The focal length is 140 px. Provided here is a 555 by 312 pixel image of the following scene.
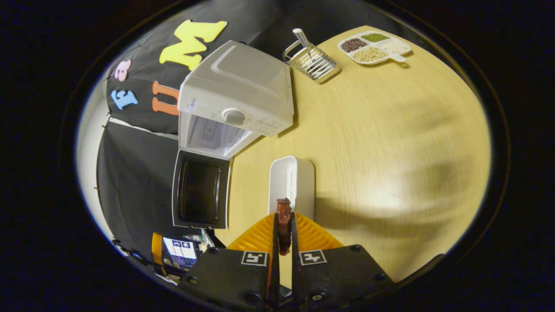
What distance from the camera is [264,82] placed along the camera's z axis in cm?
24.3

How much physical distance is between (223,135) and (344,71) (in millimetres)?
479

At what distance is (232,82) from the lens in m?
0.190

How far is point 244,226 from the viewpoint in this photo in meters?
0.363

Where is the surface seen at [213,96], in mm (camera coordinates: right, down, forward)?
(-102, -110, 178)

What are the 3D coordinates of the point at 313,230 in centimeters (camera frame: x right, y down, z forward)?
(2.8, 6.6, 9.6)

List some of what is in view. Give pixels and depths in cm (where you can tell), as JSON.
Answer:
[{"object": "white dish", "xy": [292, 182]}, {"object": "food", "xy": [284, 223], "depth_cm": 11.6}]

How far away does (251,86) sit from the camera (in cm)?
21.6

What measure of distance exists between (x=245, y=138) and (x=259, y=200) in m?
0.202

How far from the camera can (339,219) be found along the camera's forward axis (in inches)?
6.49

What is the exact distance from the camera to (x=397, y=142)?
5.21 inches

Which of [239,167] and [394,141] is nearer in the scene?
[394,141]

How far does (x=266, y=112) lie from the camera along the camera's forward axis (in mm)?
228

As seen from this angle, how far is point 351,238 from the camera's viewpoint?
139 millimetres

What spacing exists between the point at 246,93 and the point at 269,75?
0.117 metres

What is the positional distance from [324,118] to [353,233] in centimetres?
22.4

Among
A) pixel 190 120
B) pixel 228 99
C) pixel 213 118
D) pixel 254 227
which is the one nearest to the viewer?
pixel 254 227
